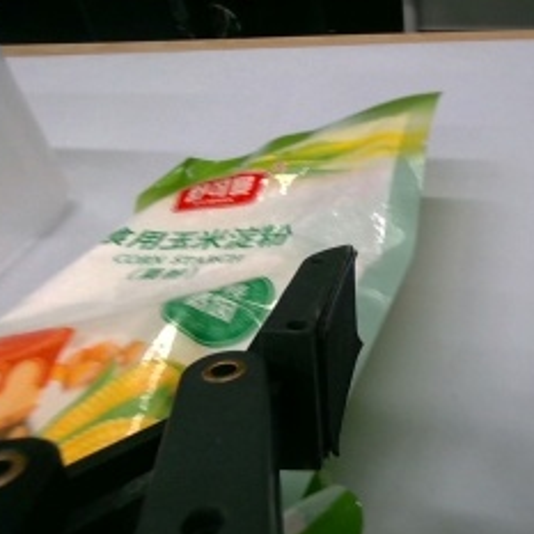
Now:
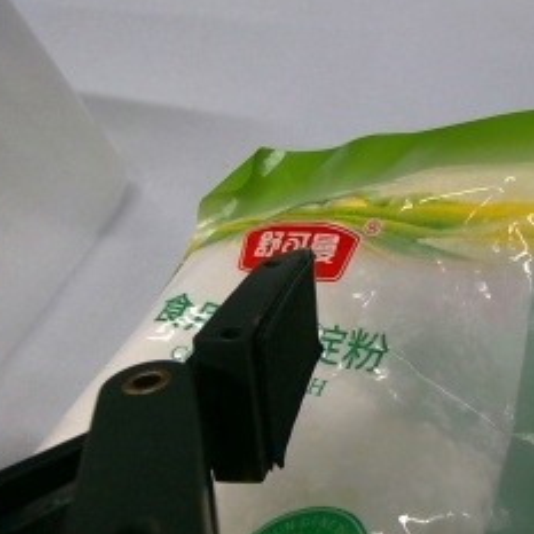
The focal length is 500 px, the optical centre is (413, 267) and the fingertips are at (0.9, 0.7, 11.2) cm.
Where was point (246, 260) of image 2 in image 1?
[180, 205]
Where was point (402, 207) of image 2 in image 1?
[300, 150]
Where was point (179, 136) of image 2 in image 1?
[117, 167]
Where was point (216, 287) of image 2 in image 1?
[156, 223]
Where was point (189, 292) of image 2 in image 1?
[131, 226]
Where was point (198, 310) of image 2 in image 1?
[138, 235]
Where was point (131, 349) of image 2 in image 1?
[79, 262]
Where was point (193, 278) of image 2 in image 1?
[137, 220]
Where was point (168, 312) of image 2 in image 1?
[113, 238]
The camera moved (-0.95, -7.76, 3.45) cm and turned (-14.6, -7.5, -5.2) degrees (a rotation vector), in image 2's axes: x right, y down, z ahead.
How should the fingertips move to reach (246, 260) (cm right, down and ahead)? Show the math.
In image 1: (180, 205)
Lens distortion: small
Corrected for the turn = (180, 205) rotated by (14.6, 7.5, 5.2) degrees = (255, 56)
Parallax in y = 56 − 260 = -204 px
Pixels from centre = 56 − 267 = -211 px
Depth = (focal length × move down − pixels from centre × move ahead) / parallax = (500 × (-7.76) − (-211) × 3.45) / (-204) = (-3880 − (-727.95)) / (-204) = -3152.05 / (-204) = 15.5 cm
Right of the camera = (x − centre x) × depth / focal length = (246 − 413) × 15.5 / 500 = -5.2 cm
Down from the camera = (y − centre y) × depth / focal length = (260 − 267) × 15.5 / 500 = -0.2 cm
From the fingertips = (right, down, depth) − fingertips = (-5.2, -0.2, 15.5) − (0.9, 0.7, 11.2) = (-6.1, -0.9, 4.3) cm
Between the fingers? no
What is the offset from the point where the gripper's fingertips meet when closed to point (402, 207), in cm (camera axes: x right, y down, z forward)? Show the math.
In image 1: (300, 150)
Lens distortion: small
Corrected for the turn = (300, 150) rotated by (14.6, 7.5, 5.2) degrees = (378, 0)
Parallax in y = 0 − 207 = -207 px
Pixels from centre = 0 − 267 = -267 px
Depth = (focal length × move down − pixels from centre × move ahead) / parallax = (500 × (-7.76) − (-267) × 3.45) / (-207) = (-3880 − (-921.15)) / (-207) = -2958.85 / (-207) = 14.3 cm
Right of the camera = (x − centre x) × depth / focal length = (402 − 413) × 14.3 / 500 = -0.3 cm
Down from the camera = (y − centre y) × depth / focal length = (207 − 267) × 14.3 / 500 = -1.7 cm
From the fingertips = (right, down, depth) − fingertips = (-0.3, -1.7, 14.3) − (0.9, 0.7, 11.2) = (-1.2, -2.4, 3.1) cm
Between the fingers? no
